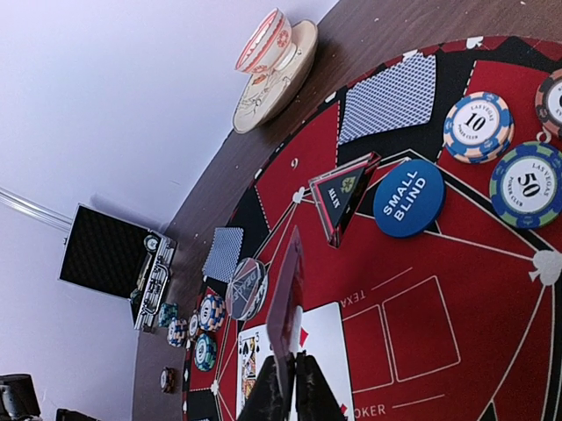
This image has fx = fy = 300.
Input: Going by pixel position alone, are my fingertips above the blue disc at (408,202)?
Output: no
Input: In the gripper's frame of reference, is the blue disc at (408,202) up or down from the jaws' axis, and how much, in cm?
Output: up by 2.7
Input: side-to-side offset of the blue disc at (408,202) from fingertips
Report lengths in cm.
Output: right by 6.7
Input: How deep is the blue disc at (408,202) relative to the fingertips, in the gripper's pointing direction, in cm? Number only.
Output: 8.4
